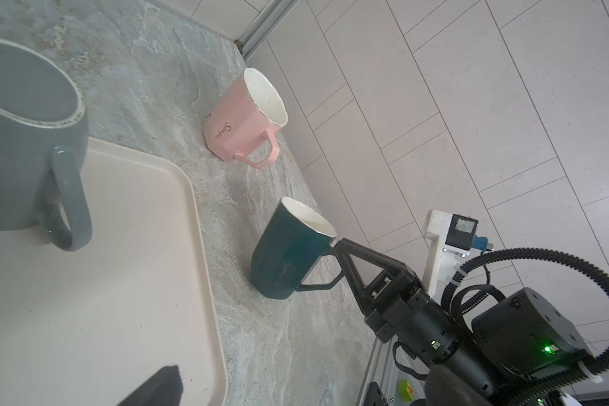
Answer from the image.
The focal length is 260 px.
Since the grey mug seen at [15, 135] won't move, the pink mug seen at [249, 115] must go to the left in the image to meet it.
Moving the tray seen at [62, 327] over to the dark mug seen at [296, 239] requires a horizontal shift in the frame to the right.
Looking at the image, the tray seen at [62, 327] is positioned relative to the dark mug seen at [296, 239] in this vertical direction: down.
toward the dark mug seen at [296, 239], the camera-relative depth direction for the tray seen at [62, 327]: farther
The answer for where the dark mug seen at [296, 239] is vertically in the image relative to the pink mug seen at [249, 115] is down.
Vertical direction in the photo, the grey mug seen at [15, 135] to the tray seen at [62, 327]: down.
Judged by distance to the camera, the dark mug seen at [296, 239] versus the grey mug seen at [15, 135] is farther.
